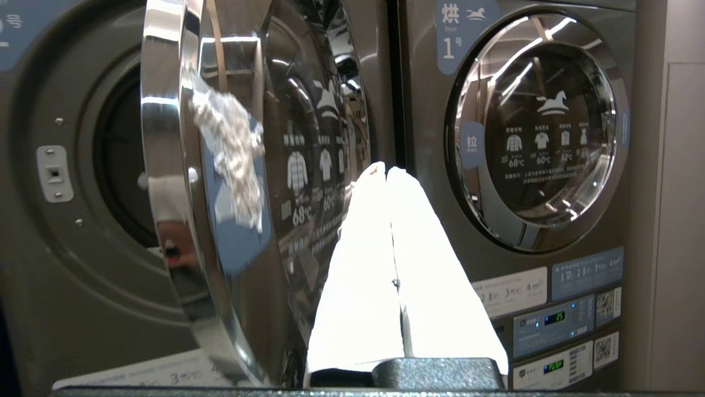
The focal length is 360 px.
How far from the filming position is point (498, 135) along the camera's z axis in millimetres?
748

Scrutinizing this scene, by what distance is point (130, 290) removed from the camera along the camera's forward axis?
581mm

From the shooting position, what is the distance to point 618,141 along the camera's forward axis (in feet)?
2.763

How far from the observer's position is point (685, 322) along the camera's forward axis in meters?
1.060

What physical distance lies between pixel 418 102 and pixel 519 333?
0.600 m

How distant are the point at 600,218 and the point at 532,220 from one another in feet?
0.788

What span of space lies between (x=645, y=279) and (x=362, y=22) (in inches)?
41.07

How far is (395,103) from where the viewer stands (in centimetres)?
70.8

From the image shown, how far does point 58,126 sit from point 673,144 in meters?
1.287

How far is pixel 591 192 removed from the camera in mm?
873

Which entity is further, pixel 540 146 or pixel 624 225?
pixel 624 225

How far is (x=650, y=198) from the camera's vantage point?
3.058ft

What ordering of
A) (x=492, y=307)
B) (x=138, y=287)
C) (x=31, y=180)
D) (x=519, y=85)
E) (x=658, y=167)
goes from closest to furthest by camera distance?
(x=31, y=180)
(x=138, y=287)
(x=519, y=85)
(x=492, y=307)
(x=658, y=167)

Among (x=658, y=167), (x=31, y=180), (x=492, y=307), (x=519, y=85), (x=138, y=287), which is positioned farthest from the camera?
(x=658, y=167)

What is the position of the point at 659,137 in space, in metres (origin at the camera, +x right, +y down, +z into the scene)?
(0.754, -0.161, 0.885)

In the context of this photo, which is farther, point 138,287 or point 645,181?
point 645,181

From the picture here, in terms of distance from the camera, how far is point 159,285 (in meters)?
0.596

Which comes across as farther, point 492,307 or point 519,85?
point 492,307

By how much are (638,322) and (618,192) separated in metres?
0.447

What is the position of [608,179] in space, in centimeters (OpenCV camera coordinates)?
(61.8, -5.5, 86.9)

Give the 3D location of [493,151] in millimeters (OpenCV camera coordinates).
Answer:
(291, -106, 749)

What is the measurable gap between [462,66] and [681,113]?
0.614 meters

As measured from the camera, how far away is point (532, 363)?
89.2 centimetres
